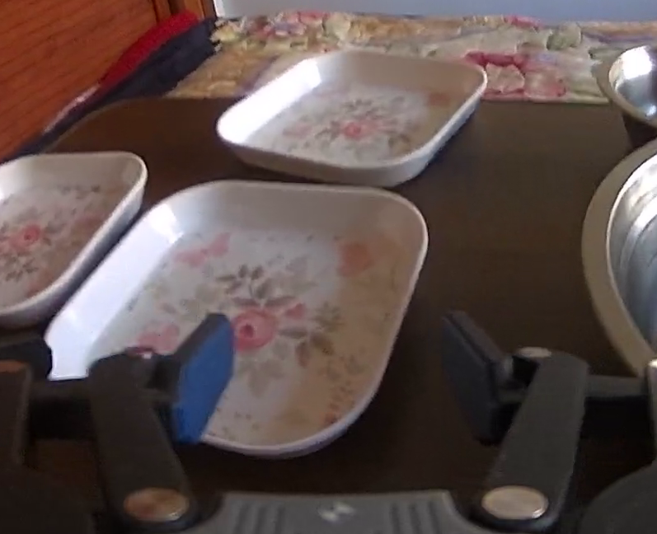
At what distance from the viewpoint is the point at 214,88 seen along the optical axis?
1033 mm

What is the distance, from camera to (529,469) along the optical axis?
6.4 centimetres

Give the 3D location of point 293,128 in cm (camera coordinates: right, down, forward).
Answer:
(-2.2, -8.6, 37.3)

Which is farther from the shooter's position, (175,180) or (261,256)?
(175,180)

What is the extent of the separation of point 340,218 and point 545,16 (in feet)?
6.088

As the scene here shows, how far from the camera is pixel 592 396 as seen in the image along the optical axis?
8.1 cm

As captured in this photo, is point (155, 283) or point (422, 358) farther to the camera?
point (155, 283)

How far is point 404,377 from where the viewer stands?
0.219 meters

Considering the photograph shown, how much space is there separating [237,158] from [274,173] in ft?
0.103

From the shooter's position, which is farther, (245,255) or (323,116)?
(323,116)

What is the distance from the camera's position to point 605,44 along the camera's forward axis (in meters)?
1.062

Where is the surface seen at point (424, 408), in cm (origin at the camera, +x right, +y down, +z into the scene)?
(3.3, 5.0, 20.7)

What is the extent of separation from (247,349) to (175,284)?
2.30 inches

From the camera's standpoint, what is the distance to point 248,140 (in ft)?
1.191

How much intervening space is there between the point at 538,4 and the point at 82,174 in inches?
72.30

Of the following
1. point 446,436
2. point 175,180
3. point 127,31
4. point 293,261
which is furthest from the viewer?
point 127,31

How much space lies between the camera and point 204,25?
125.6 centimetres

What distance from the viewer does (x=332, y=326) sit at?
0.797 feet

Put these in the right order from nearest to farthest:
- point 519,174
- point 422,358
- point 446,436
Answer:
1. point 446,436
2. point 422,358
3. point 519,174

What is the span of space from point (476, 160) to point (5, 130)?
83.5 centimetres

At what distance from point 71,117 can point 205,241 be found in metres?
0.795

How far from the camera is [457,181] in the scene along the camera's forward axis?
311 mm

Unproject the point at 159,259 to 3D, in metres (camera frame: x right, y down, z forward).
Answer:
(-0.083, -0.003, 0.291)
